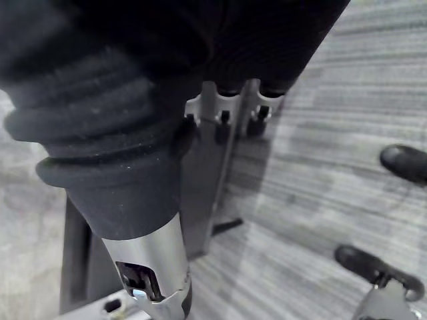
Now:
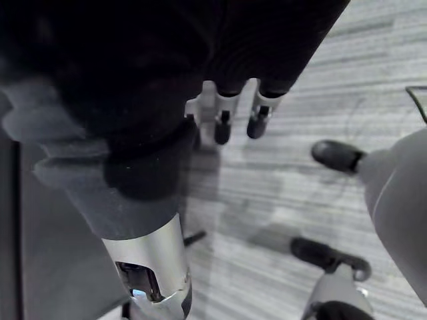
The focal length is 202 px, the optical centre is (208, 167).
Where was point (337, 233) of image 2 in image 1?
[393, 246]
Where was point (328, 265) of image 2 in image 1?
[377, 279]
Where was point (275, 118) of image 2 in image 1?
[342, 112]
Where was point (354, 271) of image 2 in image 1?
[405, 290]
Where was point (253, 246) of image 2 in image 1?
[292, 243]
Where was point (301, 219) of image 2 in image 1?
[354, 225]
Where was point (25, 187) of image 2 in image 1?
hidden
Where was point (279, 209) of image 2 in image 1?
[329, 211]
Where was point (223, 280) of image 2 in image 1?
[254, 269]
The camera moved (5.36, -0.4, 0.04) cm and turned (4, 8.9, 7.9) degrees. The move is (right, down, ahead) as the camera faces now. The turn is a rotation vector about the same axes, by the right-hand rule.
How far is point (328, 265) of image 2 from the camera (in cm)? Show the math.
Match in image 1: (377, 279)
Lens distortion: small
Corrected for the turn = (377, 279) rotated by (-4, -8.9, -7.9) degrees = (347, 263)
Shift in x = 347 − 328 = 19 px
Pixels from centre = 347 − 208 = 139 px
Depth = (focal length × move right − pixels from centre × move ahead) / shift = (202 × 5.36 − 139 × 0.04) / 19 = (1082.72 − 5.56) / 19 = 1077.16 / 19 = 56.7 cm
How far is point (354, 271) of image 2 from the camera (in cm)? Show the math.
Match in image 1: (405, 290)
Lens distortion: too large to triangulate
Depth by eye ≈ 54.0 cm
